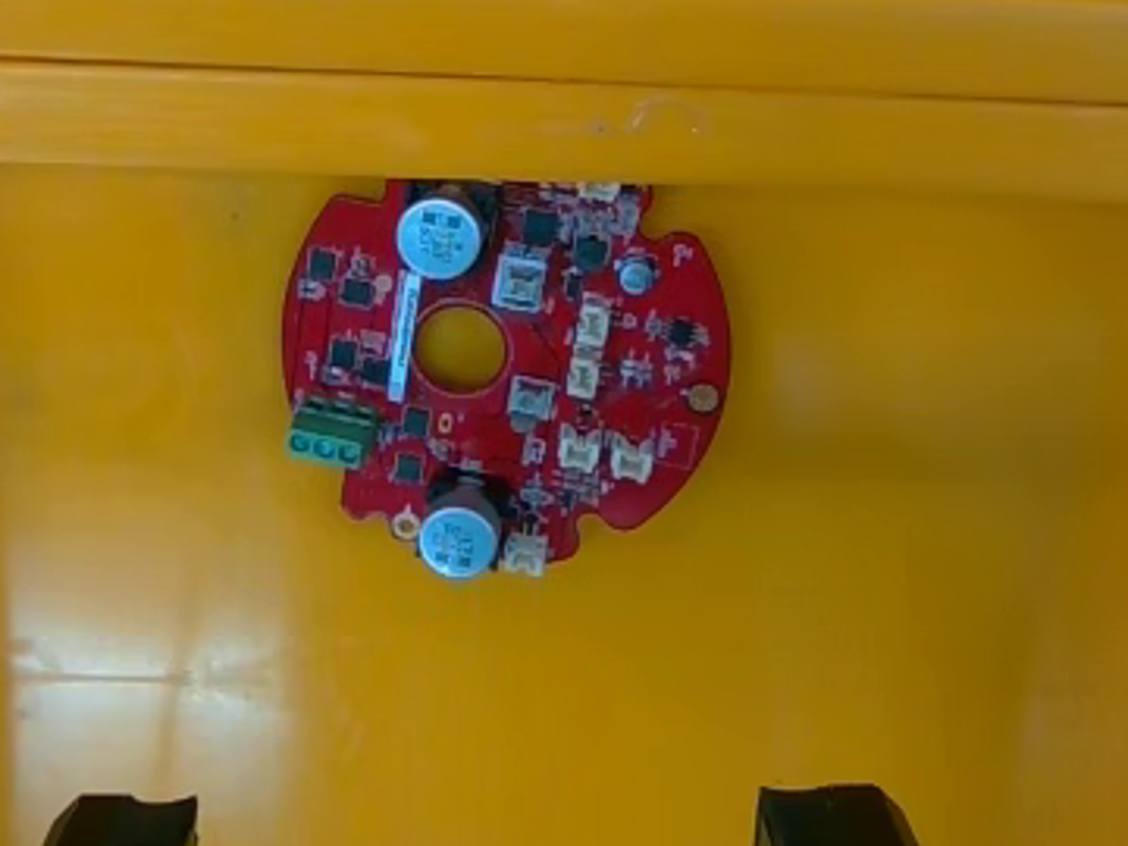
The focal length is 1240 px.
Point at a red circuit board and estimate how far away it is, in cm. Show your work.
Location: (662, 371)
Edges: (286, 376), (728, 376)
Apparent size = 728 - 286 = 442 px
Physical size ≈ 8.9 cm
Depth = focal length × physical size / apparent size = 1240 × 8.9 / 442 = 25.0 cm
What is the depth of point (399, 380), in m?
0.250
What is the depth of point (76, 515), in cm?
26.6
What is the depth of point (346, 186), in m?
0.245
